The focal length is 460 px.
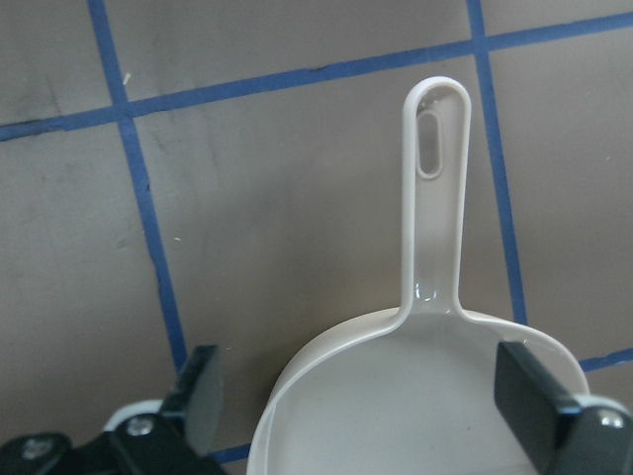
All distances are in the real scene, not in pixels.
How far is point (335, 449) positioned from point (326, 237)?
15.0cm

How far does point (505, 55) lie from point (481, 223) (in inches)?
4.51

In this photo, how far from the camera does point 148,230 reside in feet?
0.985

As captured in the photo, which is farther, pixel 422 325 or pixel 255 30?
pixel 422 325

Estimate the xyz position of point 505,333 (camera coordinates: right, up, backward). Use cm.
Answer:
(12.5, -6.7, -31.9)

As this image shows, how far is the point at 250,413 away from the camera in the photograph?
317mm

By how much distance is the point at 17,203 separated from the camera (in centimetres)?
29.1

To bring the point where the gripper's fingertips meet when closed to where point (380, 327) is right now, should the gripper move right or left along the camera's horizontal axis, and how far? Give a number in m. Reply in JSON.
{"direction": "right", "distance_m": 0.026}

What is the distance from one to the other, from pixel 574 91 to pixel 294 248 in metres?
0.223

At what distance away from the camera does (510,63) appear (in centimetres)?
31.4

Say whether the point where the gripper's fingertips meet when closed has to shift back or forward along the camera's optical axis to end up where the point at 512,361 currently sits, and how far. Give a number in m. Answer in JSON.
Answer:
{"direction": "back", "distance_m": 0.029}

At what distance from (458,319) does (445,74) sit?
0.168 m

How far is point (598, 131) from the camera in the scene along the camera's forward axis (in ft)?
1.066

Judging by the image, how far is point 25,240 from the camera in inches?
11.54

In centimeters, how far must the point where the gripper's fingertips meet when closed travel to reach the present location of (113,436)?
8.5

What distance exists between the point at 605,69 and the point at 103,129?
34.1 cm

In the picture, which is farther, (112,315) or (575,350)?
(575,350)

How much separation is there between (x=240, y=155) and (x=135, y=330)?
0.439ft

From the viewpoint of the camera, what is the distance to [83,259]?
298mm

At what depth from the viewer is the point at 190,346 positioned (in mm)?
309

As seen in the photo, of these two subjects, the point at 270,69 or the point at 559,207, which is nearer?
the point at 270,69

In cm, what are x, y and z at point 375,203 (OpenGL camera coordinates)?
(3.5, 2.2, -31.3)

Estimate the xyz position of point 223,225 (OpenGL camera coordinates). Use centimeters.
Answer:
(-6.7, 0.7, -30.5)

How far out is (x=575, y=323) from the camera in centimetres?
33.6

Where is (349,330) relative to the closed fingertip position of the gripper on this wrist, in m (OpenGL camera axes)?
(0.006, -0.025, -0.153)
